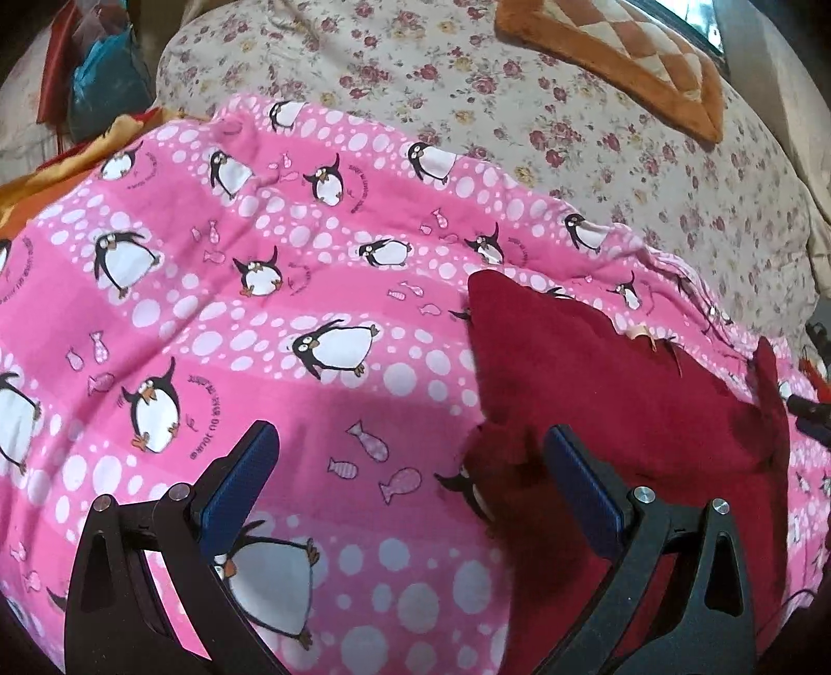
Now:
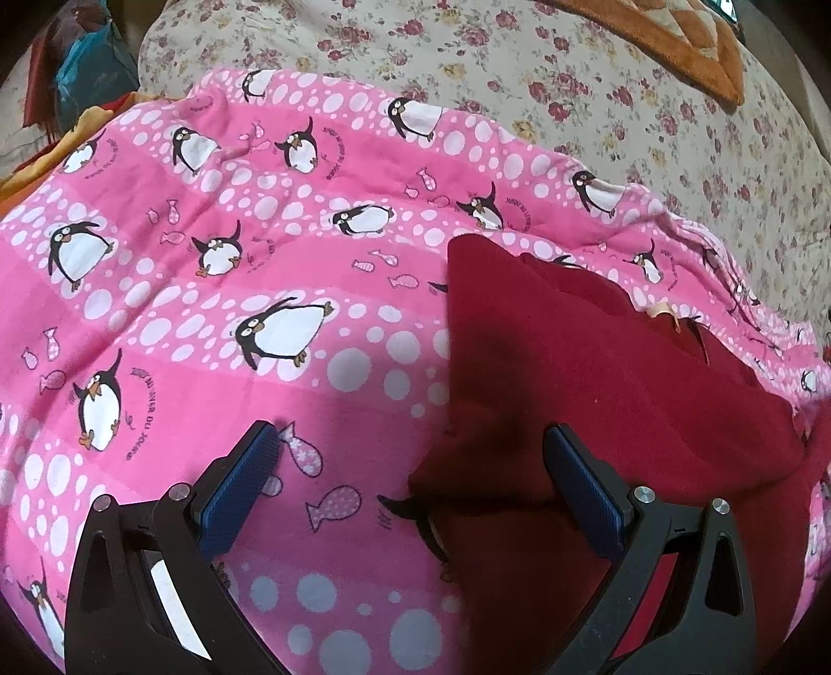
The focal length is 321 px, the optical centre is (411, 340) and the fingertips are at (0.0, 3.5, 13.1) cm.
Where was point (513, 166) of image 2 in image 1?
[515, 210]
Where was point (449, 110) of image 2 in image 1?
[462, 157]
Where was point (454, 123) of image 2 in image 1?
[466, 169]
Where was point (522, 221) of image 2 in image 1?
[520, 257]
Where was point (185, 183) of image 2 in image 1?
[223, 205]
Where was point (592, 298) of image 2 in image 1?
[586, 323]
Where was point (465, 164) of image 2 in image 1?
[473, 206]
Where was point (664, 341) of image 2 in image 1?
[643, 358]
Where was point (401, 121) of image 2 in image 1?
[419, 165]
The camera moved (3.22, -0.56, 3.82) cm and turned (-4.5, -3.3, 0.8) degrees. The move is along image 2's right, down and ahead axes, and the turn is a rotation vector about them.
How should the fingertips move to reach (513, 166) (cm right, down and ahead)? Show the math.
In image 1: (515, 210)
Lens distortion: too large to triangulate
Depth by eye ≈ 24.8 cm
Right of the camera ≈ 9.2 cm
Down from the camera ≈ -15.6 cm
From the fingertips = (right, down, depth) − fingertips = (9.2, -15.6, 24.8) − (0.0, 3.5, 13.1) = (9.2, -19.1, 11.7) cm
Between the fingers? no
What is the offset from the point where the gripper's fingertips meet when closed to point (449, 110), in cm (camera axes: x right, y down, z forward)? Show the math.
In image 1: (462, 157)
Lens distortion: noticeable, but triangulation still works here
Corrected for the turn = (462, 157) rotated by (4.5, 3.3, -0.8) degrees = (481, 119)
Shift in x = 481 − 449 = 32 px
Pixels from centre = 481 − 411 = 70 px
Depth = (focal length × move right − pixels from centre × move ahead) ÷ shift = (321 × 3.22 − 70 × 3.82) ÷ 32 = (1033.62 − 267.4) ÷ 32 = 766.22 ÷ 32 = 23.9 cm
Right of the camera ≈ 3.5 cm
Down from the camera ≈ -21.2 cm
From the fingertips = (right, down, depth) − fingertips = (3.5, -21.2, 23.9) − (0.0, 3.5, 13.1) = (3.5, -24.7, 10.8) cm
Between the fingers? no
